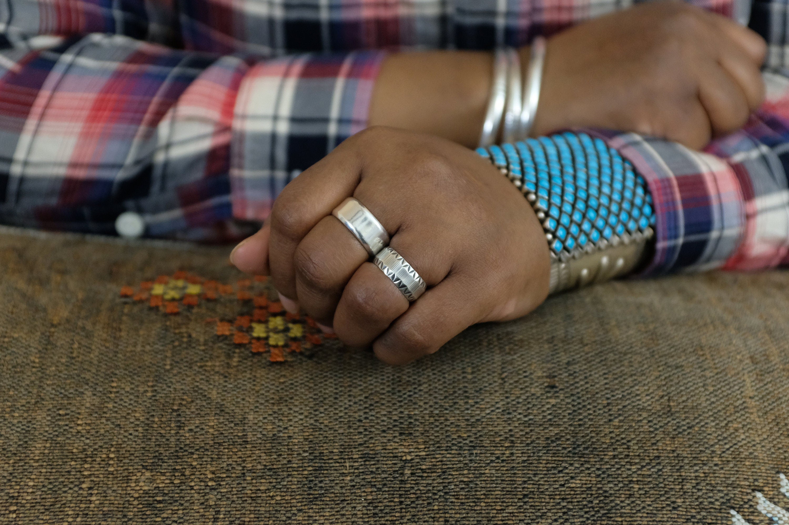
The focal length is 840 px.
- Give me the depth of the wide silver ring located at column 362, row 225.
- 11.7 inches
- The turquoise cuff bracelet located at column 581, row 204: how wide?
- 1.8 inches
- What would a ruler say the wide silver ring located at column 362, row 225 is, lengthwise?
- 0.9 inches
